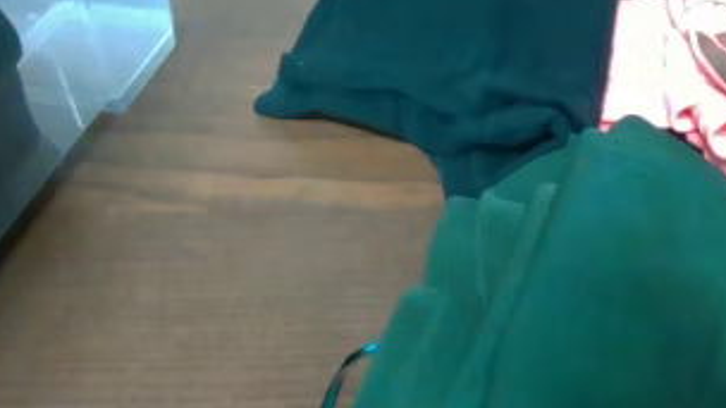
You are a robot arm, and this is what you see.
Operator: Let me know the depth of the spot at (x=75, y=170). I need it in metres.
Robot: It's roughly 0.36 m from the lens.
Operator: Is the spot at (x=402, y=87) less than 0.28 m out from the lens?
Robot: nope
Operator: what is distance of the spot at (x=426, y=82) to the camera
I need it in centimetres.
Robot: Its depth is about 36 cm.
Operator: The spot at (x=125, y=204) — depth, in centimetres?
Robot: Looks like 34 cm.
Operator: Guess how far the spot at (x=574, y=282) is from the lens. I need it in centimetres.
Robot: I'd say 18 cm.
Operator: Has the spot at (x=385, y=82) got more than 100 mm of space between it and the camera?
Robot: yep
